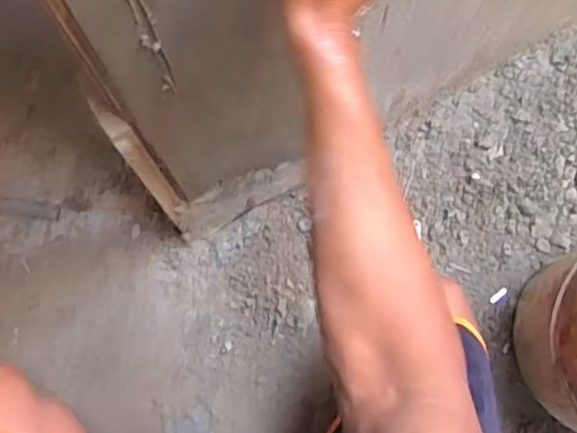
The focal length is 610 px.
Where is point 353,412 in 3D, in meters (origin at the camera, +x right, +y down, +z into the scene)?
(0.043, 0.120, 0.406)

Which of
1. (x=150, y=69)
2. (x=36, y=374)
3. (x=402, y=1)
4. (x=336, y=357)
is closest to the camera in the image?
(x=336, y=357)

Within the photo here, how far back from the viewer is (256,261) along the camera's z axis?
920 millimetres

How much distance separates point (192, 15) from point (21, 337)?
1.926ft

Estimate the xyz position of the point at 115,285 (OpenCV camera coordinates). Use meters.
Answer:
(-0.239, 0.089, 0.893)

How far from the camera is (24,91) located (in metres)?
1.00

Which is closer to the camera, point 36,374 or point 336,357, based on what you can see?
point 336,357

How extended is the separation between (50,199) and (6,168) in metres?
0.10

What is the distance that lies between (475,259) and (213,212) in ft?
1.34

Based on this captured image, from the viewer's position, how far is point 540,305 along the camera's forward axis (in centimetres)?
85.9

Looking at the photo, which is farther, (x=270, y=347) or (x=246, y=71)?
(x=270, y=347)

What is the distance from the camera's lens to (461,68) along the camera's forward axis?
0.91 meters

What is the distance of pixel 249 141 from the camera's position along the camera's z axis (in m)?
0.75

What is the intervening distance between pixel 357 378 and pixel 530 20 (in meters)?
0.72

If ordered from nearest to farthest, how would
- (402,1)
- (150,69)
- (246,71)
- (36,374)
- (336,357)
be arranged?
(336,357) → (150,69) → (246,71) → (402,1) → (36,374)

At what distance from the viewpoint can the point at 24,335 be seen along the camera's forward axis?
892 millimetres

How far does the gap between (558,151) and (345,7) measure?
0.70 meters

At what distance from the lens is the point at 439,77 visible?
2.934 feet

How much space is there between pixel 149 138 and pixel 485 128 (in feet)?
1.85

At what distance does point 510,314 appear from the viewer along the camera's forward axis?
0.92 meters

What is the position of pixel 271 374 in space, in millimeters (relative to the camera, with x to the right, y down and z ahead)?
(-20, 212, 899)

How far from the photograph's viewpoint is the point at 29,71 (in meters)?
1.01

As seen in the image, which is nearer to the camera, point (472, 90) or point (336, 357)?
point (336, 357)
